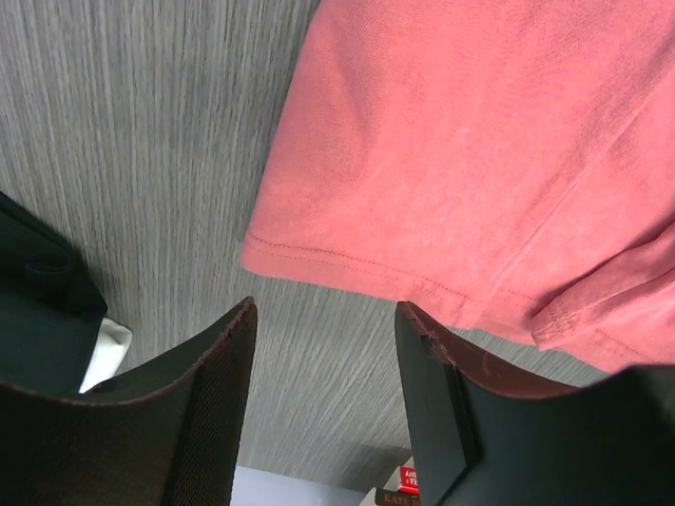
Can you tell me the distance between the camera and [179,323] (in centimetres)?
26.0

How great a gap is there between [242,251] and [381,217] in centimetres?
6.9

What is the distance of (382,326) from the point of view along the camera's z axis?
0.246 metres

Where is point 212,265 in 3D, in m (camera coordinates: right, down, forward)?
(-0.069, 0.005, 0.228)

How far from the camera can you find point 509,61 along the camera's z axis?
147 millimetres

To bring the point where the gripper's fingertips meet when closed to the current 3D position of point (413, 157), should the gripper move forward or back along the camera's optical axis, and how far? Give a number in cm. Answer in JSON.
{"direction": "forward", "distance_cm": 2.2}

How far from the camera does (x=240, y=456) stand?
1.194 feet

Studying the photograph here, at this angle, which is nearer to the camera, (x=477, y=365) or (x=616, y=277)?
(x=477, y=365)

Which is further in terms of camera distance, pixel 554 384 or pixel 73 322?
pixel 73 322

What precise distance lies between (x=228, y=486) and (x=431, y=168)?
5.39 inches

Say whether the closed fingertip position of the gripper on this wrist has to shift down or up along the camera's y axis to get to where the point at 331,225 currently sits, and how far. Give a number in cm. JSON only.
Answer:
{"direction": "up", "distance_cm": 3.2}

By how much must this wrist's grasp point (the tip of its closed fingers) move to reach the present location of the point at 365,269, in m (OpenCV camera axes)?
(0.017, -0.011, 0.059)

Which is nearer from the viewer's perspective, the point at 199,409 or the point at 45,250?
the point at 199,409

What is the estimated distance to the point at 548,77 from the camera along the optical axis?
150mm

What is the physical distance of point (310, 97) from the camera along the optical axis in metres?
0.155

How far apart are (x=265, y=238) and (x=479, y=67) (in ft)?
0.372

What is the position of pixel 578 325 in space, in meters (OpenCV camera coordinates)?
(0.119, 0.035, 0.204)

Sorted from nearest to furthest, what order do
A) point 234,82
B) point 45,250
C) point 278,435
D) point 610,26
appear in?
point 610,26
point 234,82
point 45,250
point 278,435

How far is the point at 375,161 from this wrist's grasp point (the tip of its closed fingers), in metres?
0.064

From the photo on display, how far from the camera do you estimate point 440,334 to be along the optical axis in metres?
0.106

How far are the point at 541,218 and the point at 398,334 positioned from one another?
0.310 feet

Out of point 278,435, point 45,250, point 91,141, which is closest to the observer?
point 91,141

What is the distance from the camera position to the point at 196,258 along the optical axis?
22.6 centimetres

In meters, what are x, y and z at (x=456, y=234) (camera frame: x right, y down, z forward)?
(0.055, -0.010, 0.195)

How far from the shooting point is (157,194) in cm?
20.2

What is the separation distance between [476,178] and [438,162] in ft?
0.062

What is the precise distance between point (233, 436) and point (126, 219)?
0.148 metres
